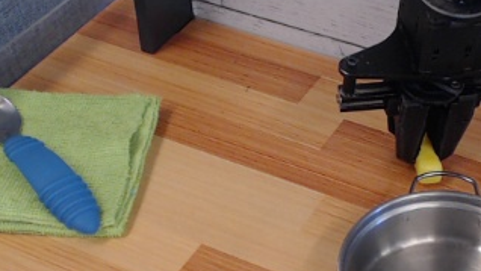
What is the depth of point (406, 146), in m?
0.485
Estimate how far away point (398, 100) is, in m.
0.461
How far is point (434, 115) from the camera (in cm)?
50.3
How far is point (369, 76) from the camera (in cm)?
44.6
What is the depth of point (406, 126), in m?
0.470
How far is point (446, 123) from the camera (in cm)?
48.4
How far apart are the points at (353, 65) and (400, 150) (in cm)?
6.2
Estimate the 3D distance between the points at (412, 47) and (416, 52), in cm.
0.8
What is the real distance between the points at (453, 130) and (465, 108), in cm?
1.7
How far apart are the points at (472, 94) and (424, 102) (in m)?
0.025
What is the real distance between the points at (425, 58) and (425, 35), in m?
0.013
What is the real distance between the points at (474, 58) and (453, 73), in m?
0.013
